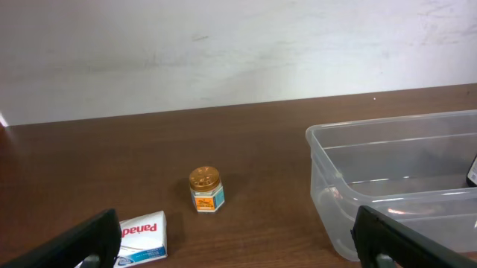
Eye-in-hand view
Does the jar lie closer than 10 cm to the tips of the claw?
Answer: no
Along the direction of approach, how far does the container seen at (x=391, y=163) lie ahead of the tips?
Answer: 20 cm
Tell me the sideways distance I'd have to cover to line up with the container seen at (x=391, y=163).
Answer: right: 21 cm
